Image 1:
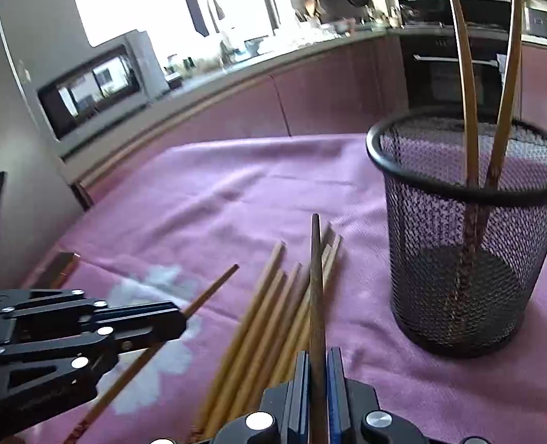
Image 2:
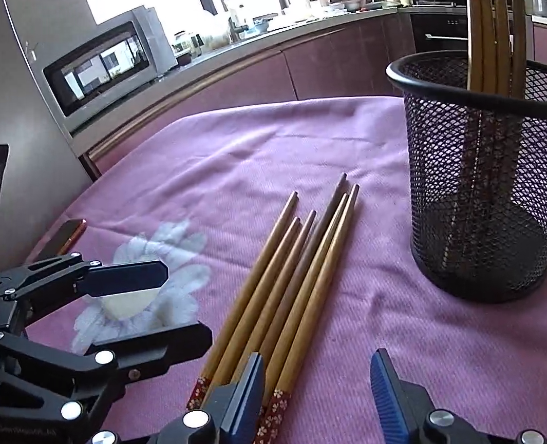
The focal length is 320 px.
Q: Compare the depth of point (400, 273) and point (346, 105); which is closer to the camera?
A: Point (400, 273).
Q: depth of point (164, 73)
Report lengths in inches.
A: 32.7 in.
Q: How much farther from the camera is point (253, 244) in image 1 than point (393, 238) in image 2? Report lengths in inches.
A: 3.1 in.
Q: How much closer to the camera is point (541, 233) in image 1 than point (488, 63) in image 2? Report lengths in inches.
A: 1.1 in.
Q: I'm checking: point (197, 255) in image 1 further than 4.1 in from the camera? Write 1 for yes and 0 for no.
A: 1
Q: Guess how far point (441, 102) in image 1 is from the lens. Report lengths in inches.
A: 73.9 in.
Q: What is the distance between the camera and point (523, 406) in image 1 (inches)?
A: 3.4 in.
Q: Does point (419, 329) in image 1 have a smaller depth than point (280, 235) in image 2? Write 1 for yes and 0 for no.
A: 1
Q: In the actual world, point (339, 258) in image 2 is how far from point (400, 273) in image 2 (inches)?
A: 1.3 in.
